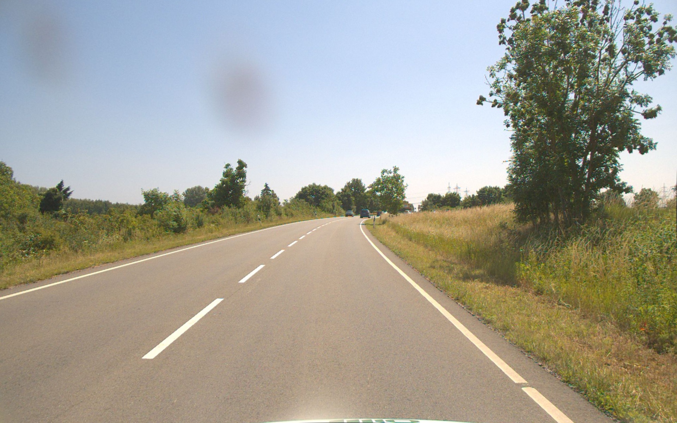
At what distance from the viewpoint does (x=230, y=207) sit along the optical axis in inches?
2164

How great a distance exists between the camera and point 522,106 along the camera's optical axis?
62.0ft

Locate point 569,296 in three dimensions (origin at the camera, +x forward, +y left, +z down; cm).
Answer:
(1022, -404, 152)

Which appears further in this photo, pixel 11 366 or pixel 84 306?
pixel 84 306

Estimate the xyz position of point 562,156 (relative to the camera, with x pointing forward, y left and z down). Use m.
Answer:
(17.41, -6.67, -1.51)

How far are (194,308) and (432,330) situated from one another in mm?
3603

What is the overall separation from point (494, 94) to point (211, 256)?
1126 centimetres

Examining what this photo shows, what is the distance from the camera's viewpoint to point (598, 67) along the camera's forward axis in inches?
742

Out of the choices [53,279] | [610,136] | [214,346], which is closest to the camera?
[214,346]

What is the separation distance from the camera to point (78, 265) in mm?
14543

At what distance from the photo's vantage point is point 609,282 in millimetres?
9129

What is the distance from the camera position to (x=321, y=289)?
11.0 m

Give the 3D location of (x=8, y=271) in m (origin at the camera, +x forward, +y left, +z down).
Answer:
(13.97, 8.23, 1.48)

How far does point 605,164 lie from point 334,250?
31.3 feet

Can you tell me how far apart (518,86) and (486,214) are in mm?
10632

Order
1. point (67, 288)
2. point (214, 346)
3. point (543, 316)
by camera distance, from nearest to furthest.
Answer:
point (214, 346) < point (543, 316) < point (67, 288)

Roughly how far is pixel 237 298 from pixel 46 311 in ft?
9.33

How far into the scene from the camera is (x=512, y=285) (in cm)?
1231

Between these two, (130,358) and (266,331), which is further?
(266,331)

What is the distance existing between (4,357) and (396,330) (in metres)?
4.36

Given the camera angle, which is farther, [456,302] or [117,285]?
[117,285]

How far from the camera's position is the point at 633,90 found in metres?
16.0

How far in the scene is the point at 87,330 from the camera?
6995mm
